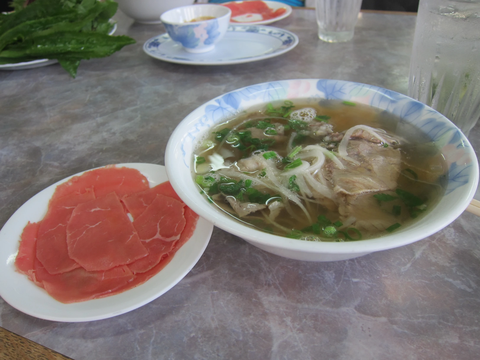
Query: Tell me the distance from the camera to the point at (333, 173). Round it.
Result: around 11 inches
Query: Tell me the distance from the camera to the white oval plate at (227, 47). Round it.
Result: around 22 inches
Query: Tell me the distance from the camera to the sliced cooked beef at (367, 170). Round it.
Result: around 11 inches
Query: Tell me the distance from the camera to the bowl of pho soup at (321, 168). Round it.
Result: around 12 inches
